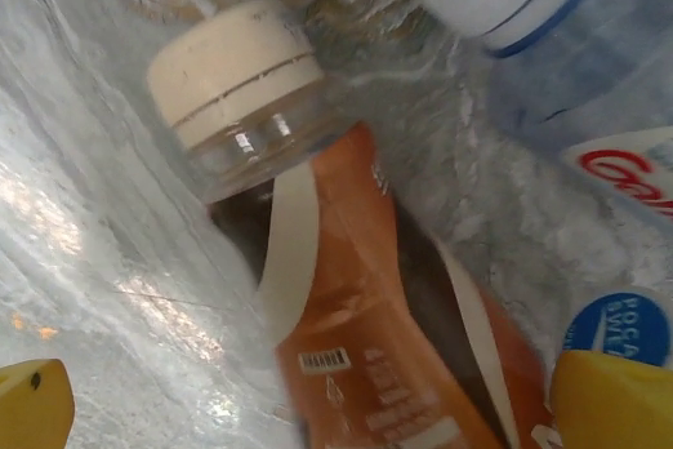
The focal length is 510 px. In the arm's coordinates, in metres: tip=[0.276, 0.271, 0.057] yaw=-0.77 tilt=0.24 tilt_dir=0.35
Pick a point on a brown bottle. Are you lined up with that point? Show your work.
Brown bottle: pixel (414, 381)
Spot straight below the gripper: (311, 379)
Offset right in the image ≈ 0.017 m
Offset up in the image ≈ 0.004 m
Image right, in the arm's axes = (cos(yaw), sin(yaw)) = (cos(-0.77), sin(-0.77)) = (0.718, -0.696)
Image up, in the arm's axes = (-sin(yaw), cos(yaw)) = (0.696, 0.718)
Move = offset right · image right + offset up · image up = 0.017 · (0.718, -0.696) + 0.004 · (0.696, 0.718) = (0.015, -0.009) m
Target = tip + move = (0.276, 0.271) + (0.015, -0.009) = (0.291, 0.262) m
Distance to move = √(0.015² + (-0.009)²) = 0.017 m
Lined up (within 0.02 m)? 0.017 < 0.02, so yes
